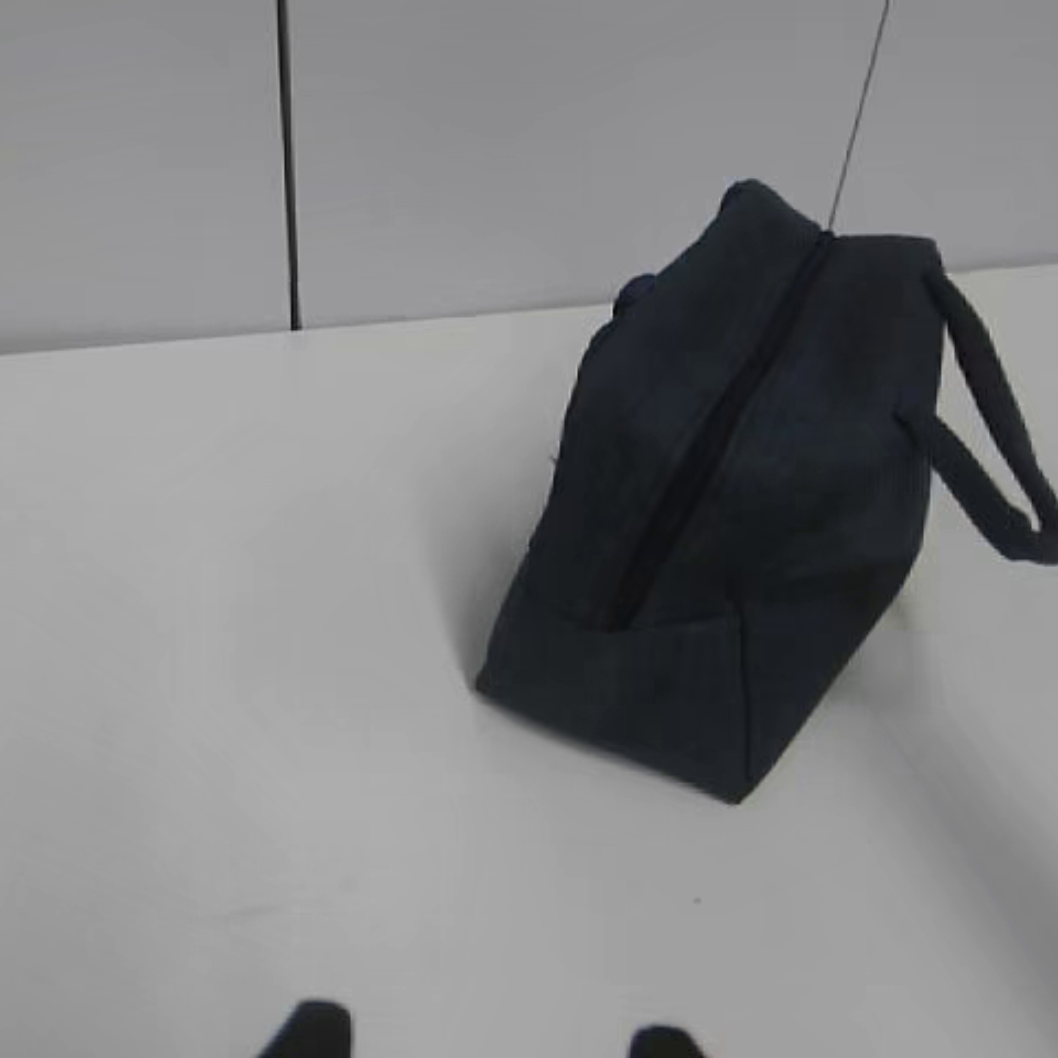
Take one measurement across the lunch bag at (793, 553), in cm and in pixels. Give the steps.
Physical span ~ 21.7 cm
Edge pixels: (711, 797), (901, 236)
Span in pixels = sqrt((901 - 711)**2 + (797 - 236)**2) = 592 px
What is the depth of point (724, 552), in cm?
36.3
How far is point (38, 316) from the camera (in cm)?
66.5
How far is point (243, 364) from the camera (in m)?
0.616
